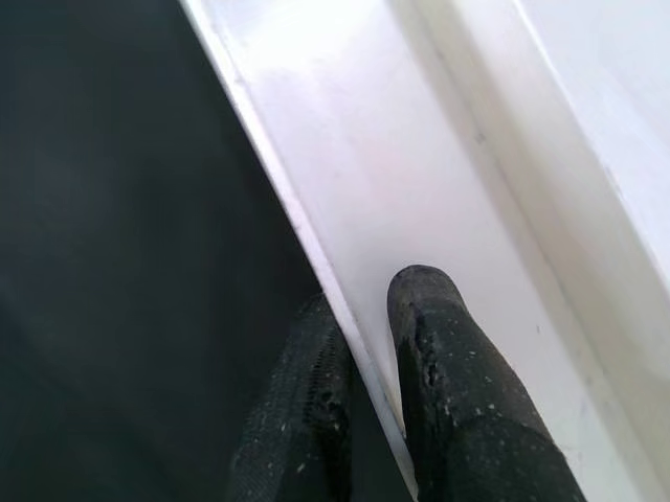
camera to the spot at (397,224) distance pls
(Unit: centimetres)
about 13.6 cm
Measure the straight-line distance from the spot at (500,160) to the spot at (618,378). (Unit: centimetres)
about 8.2 cm
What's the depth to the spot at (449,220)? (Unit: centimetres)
about 14.1 cm
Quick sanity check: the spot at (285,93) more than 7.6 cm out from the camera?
yes
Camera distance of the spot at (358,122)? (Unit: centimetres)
about 14.1 cm
